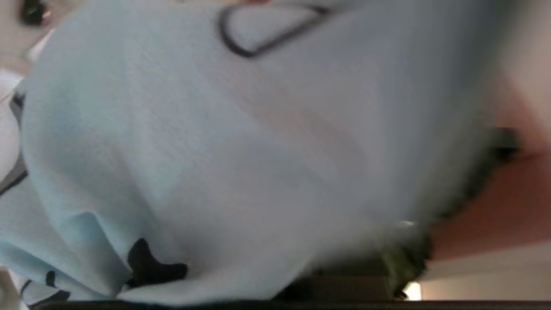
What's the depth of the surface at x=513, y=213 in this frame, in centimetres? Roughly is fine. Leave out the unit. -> 83
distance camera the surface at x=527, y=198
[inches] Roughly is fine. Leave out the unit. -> 32
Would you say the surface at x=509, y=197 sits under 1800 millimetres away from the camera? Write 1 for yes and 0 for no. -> 1
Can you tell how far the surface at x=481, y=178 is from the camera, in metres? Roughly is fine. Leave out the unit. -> 0.58
